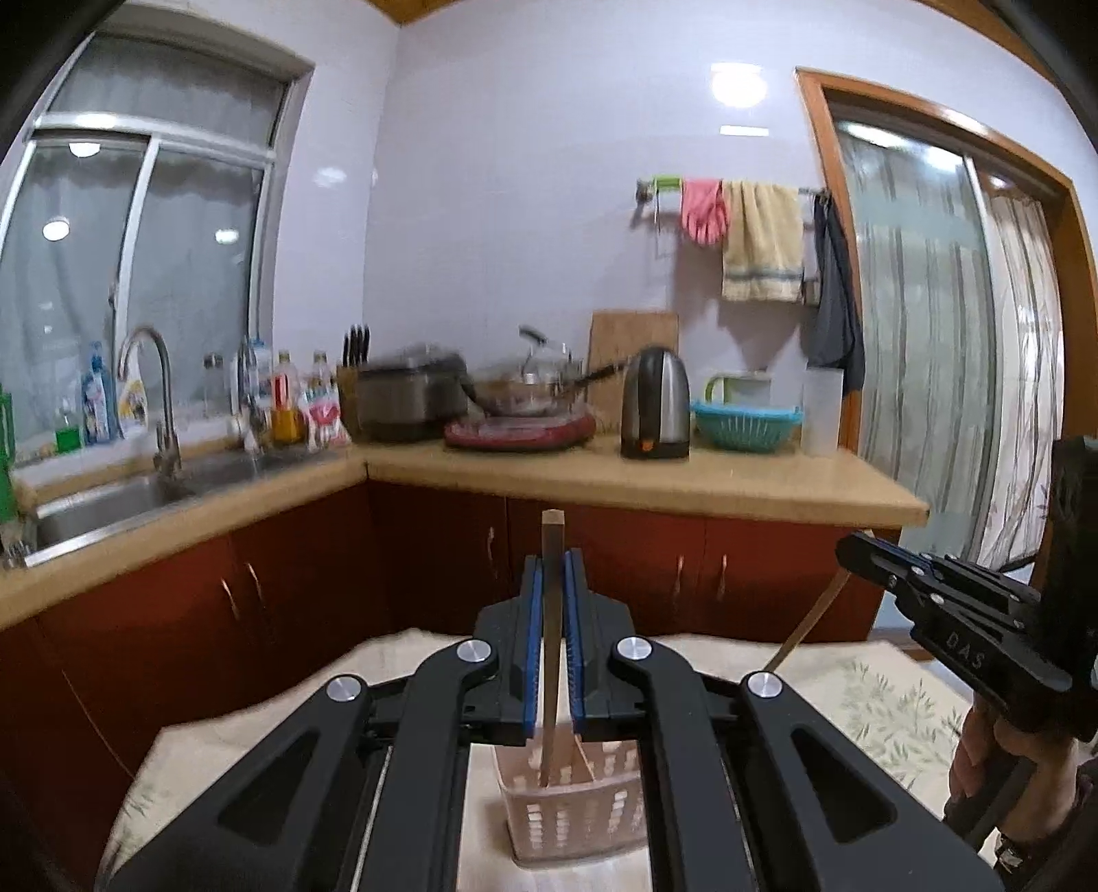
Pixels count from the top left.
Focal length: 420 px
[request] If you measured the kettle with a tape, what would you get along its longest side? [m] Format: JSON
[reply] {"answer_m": 0.226}
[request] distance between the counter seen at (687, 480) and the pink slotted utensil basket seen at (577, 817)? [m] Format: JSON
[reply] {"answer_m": 0.572}
